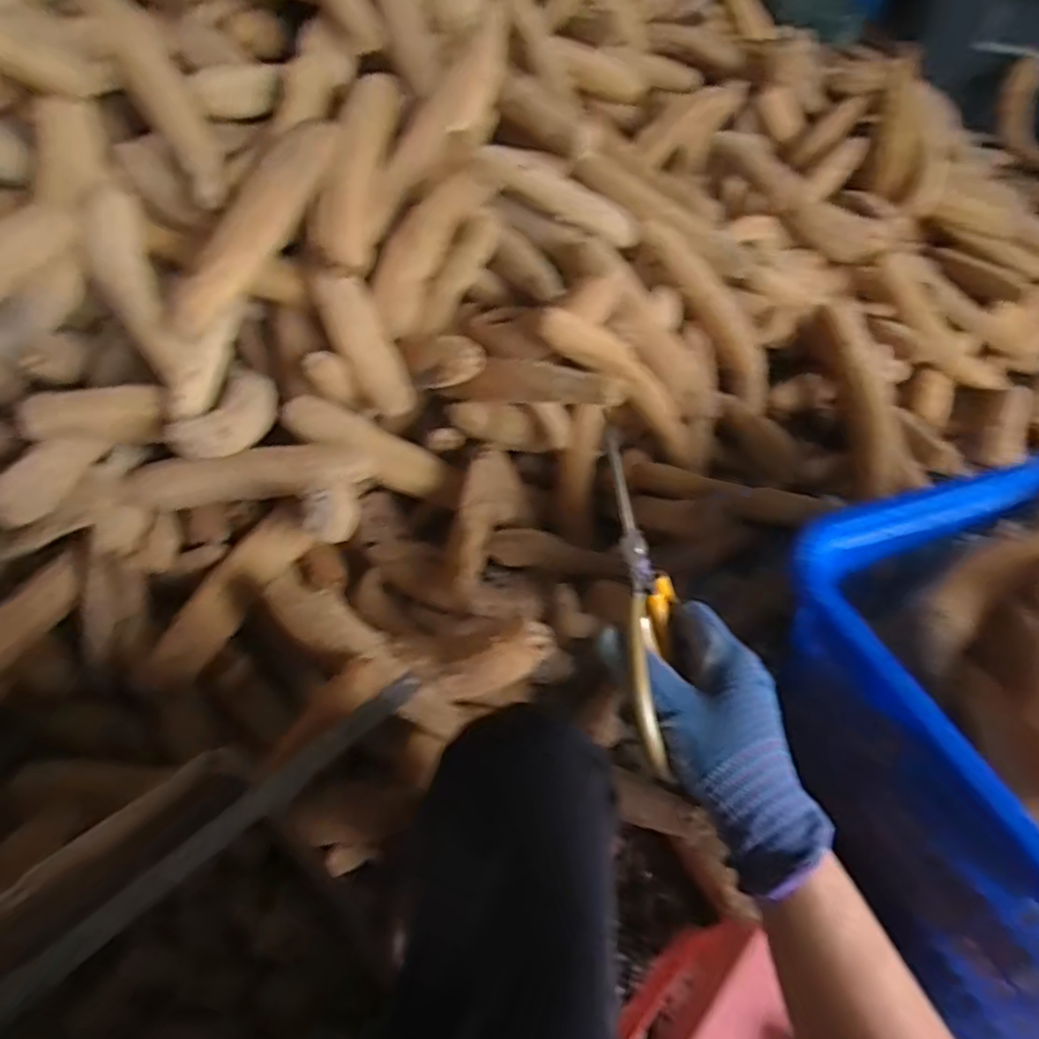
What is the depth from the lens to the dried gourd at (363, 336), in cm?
107.4
